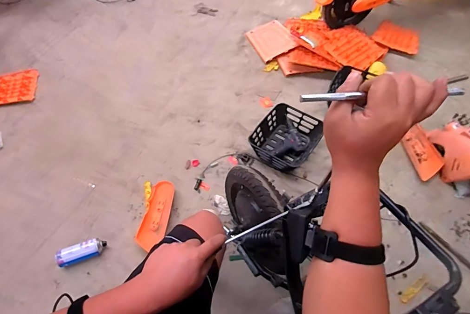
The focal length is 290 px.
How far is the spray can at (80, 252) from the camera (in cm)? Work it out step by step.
Edges: (55, 260), (107, 243)
Physical size ≈ 21.5 cm
Size in the image = √((107 - 55)² + (260 - 243)²) = 55 px
Depth = focal length · physical size / size in the image = 290 · 21.5 / 55 = 113.4 cm
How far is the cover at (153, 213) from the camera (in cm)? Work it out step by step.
Edges: (168, 181), (144, 250)
Physical size ≈ 31.3 cm
Size in the image = √((168 - 144)² + (250 - 181)²) = 73 px
Depth = focal length · physical size / size in the image = 290 · 31.3 / 73 = 124.3 cm
